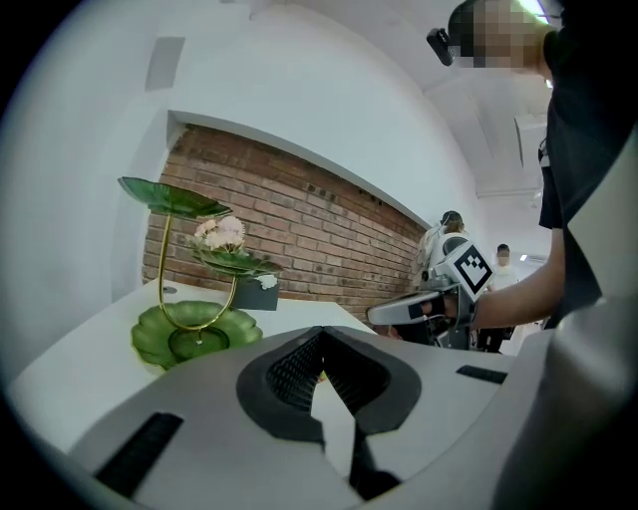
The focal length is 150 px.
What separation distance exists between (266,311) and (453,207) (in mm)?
2053

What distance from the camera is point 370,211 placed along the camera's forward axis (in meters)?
0.955

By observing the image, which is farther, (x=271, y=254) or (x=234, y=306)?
(x=271, y=254)

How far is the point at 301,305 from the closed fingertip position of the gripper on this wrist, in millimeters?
541

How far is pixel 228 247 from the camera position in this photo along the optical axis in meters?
0.417

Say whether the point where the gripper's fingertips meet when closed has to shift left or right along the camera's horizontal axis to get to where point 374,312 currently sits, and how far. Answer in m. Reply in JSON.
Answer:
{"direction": "right", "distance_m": 0.064}

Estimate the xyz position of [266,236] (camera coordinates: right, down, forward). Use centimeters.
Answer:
(-25.7, -8.9, 69.0)

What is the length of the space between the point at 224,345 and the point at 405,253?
1323 millimetres

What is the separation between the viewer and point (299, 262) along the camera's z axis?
777 mm

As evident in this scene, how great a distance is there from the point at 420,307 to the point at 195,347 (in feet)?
1.246

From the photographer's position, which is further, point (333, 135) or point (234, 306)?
point (333, 135)

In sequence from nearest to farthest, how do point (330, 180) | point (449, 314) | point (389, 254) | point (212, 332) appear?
1. point (449, 314)
2. point (212, 332)
3. point (330, 180)
4. point (389, 254)

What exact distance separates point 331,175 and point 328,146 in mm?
195

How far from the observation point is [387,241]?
1.060 meters

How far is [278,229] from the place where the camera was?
71.2 cm

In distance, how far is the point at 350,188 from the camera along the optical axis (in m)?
0.866

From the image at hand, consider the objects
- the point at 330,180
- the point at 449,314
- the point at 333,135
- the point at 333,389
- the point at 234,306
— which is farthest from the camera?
the point at 330,180

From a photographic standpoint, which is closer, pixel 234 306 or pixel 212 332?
pixel 212 332

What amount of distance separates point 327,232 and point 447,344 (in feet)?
2.405

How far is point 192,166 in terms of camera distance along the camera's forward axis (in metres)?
0.495

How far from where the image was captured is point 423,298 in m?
0.167

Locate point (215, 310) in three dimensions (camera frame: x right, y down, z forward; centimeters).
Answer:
(-26.4, 13.9, 32.2)

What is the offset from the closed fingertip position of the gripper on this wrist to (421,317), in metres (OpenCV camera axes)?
(0.123, 0.028, 0.058)

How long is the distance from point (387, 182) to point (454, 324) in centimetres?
86.4

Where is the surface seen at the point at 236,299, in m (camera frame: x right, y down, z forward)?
(-0.268, 0.141, 0.435)

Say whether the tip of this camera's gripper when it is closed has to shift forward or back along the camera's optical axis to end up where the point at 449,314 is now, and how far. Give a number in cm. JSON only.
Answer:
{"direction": "forward", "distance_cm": 5.3}

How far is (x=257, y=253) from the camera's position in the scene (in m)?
0.679
